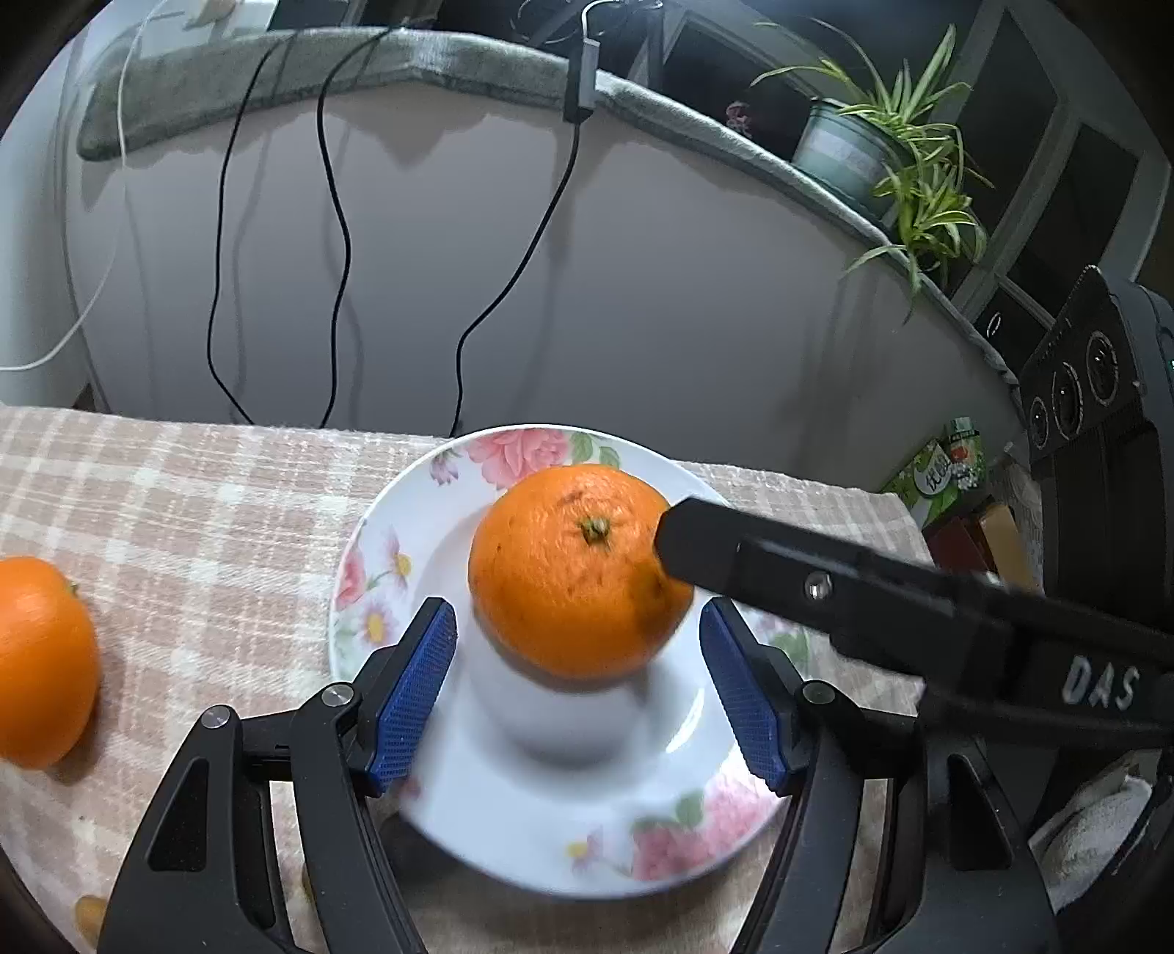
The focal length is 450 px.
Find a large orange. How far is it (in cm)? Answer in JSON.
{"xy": [569, 581], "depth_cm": 11.9}
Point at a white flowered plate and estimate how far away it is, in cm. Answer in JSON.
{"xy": [625, 789], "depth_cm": 12.7}
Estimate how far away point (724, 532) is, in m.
0.084
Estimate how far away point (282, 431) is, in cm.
18.1
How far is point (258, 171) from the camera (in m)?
0.201
